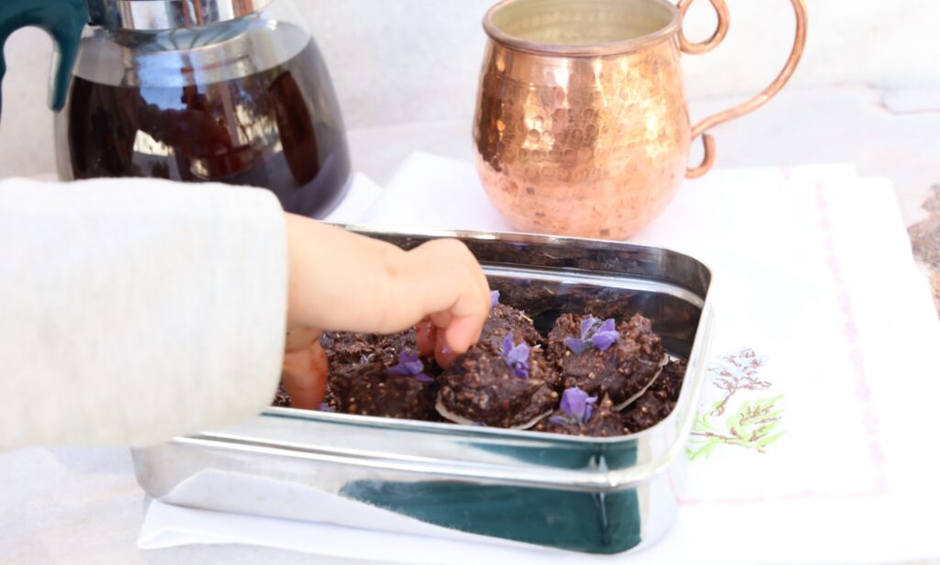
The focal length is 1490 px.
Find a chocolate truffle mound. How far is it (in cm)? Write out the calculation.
Location: (497, 386)
Edge pixels: (440, 393), (545, 380)
Apparent span = sqrt((545 - 440)**2 + (393 - 380)**2) = 106 px
Real span ~ 3.6 cm
Depth = focal length * real span / apparent span = 1490 * 3.6 / 106 = 50.6 cm
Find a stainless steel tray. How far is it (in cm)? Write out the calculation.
Location: (476, 456)
Edge pixels: (157, 498), (702, 358)
Apparent span = sqrt((702 - 157)**2 + (498 - 358)**2) = 563 px
Real span ~ 18.2 cm
Depth = focal length * real span / apparent span = 1490 * 18.2 / 563 = 48.2 cm
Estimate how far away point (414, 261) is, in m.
0.495
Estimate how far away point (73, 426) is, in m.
0.438
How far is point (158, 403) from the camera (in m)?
0.439
